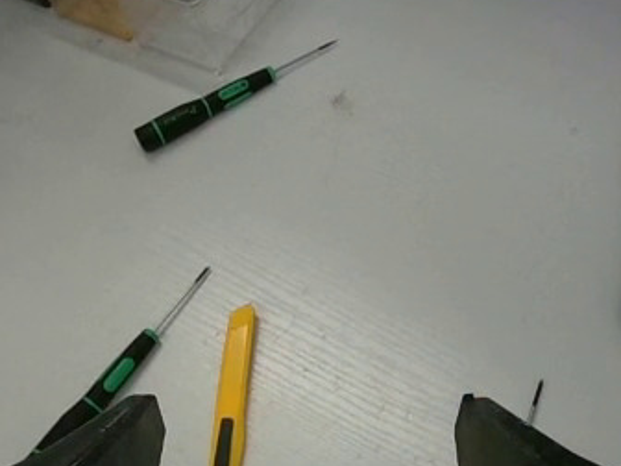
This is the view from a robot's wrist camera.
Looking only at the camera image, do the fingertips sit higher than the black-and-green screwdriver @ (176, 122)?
no
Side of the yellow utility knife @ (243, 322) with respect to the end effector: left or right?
left
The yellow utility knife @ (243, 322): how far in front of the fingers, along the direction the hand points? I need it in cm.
16.4
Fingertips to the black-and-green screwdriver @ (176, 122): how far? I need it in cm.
34.2
